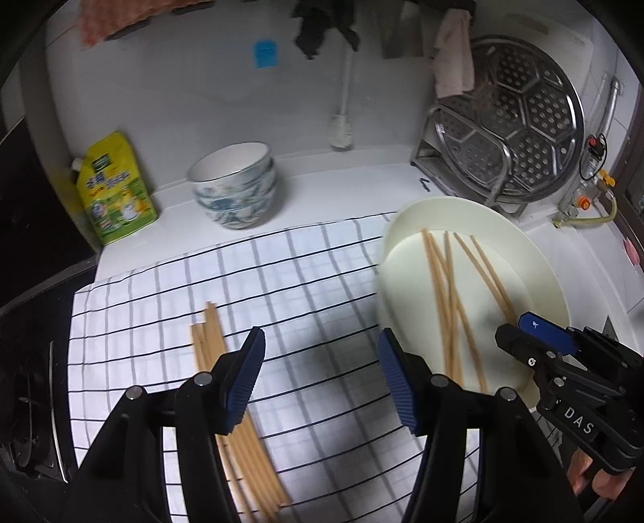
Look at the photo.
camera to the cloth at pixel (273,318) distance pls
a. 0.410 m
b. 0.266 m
b
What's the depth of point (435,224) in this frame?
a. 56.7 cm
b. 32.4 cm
b
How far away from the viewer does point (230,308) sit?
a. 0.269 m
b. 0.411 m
a
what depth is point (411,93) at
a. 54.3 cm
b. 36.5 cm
b
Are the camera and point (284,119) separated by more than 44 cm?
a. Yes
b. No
b
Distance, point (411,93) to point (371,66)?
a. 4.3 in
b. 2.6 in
a
